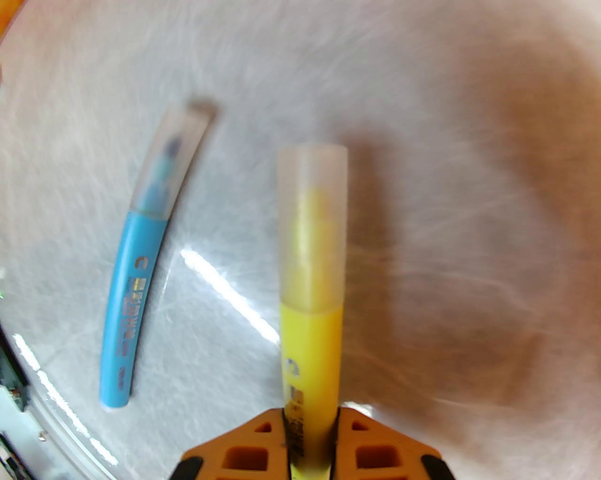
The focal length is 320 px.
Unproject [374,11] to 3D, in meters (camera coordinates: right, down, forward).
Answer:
(0.025, -0.086, 0.081)

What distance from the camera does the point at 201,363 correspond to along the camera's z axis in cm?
11.1

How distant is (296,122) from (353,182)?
0.03 metres

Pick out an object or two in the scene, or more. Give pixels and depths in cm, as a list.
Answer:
- yellow marker (309, 347): 7.1 cm
- cap (311, 225): 6.9 cm
- blue marker (133, 301): 10.4 cm

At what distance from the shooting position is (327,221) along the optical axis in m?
0.07

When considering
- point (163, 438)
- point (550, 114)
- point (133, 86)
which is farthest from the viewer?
point (163, 438)

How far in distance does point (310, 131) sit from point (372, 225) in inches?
1.36

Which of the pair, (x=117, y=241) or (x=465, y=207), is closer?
(x=465, y=207)

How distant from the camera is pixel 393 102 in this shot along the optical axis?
0.09 meters

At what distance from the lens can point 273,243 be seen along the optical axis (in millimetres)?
99

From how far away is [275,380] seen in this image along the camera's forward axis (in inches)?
4.17

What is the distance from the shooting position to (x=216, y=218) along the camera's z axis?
102 mm

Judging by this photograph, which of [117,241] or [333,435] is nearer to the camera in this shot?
[333,435]

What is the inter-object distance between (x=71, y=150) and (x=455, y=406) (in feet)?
0.65

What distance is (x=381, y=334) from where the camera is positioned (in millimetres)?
96

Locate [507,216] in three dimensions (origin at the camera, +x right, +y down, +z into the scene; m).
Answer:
(0.065, -0.013, 0.083)

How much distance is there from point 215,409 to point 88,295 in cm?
7.9

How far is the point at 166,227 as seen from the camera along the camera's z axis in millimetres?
106
